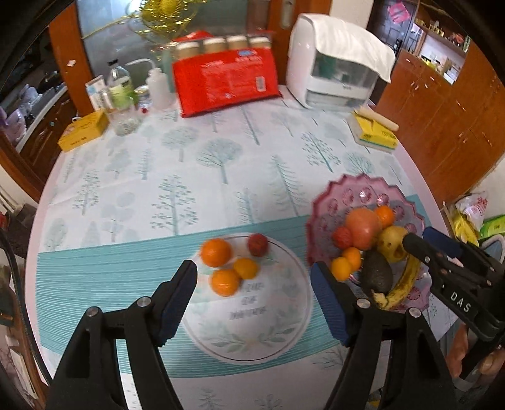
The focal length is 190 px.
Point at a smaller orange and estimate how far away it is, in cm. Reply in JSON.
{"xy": [386, 215], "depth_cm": 27.8}
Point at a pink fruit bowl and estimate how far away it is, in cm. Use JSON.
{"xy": [360, 191], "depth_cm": 31.0}
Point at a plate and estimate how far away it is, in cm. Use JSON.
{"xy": [251, 326], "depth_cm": 24.7}
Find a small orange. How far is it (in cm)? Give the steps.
Position in the image: (216, 251)
Endpoints: (200, 252), (231, 252)
Size in pixels = 231 − 200 = 31 px
Actual size ≈ 4.3 cm
Depth = focal length × actual size ÷ size in pixels = 190 × 4.3 ÷ 31 = 26.4 cm
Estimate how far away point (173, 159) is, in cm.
37.9
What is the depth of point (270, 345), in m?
0.234
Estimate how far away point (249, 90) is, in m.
0.445
